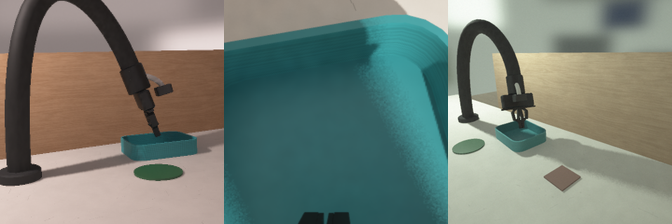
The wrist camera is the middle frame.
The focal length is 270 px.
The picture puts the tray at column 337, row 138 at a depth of 5.7 inches.
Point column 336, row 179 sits 5.5 inches from the camera.
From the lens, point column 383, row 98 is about 5.9 inches away.
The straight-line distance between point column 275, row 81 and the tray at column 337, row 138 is 1.9 inches.
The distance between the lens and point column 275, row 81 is 6.0 inches.
